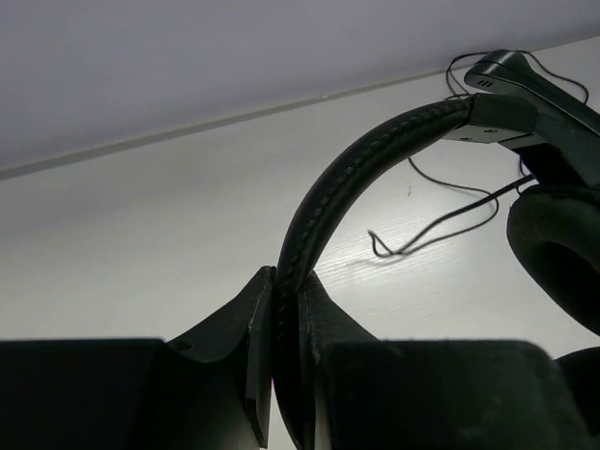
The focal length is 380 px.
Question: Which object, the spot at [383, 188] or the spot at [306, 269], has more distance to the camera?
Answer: the spot at [383, 188]

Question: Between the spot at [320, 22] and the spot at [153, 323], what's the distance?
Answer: 46.4 centimetres

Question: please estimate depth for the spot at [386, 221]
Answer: 55.9 centimetres

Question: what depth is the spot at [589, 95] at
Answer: 61.5 centimetres

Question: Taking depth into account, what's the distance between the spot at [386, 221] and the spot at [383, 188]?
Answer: 5.2 centimetres

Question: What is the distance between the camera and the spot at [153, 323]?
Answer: 52.2 centimetres

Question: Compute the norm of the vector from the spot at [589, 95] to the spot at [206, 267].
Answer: 67.3 centimetres

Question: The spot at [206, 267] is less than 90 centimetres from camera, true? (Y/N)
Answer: Y

